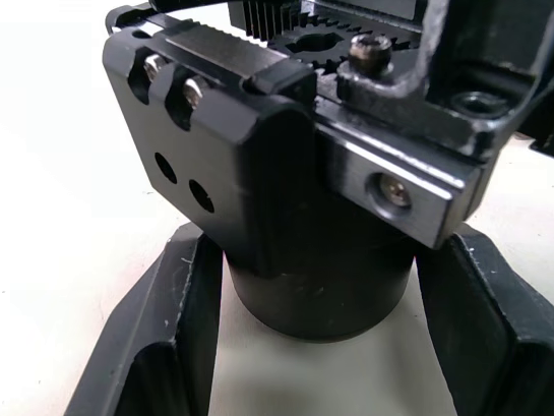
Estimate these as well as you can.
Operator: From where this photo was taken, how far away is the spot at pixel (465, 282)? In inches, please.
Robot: 2.7
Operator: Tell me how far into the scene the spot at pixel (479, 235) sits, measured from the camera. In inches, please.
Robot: 2.8
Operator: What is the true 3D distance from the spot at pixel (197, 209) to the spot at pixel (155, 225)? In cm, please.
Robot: 5.4
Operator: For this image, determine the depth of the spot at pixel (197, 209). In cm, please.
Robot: 6.7
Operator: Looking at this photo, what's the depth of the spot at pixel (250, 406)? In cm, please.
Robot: 8.5
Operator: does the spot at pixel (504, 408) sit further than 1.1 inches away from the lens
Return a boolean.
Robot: true
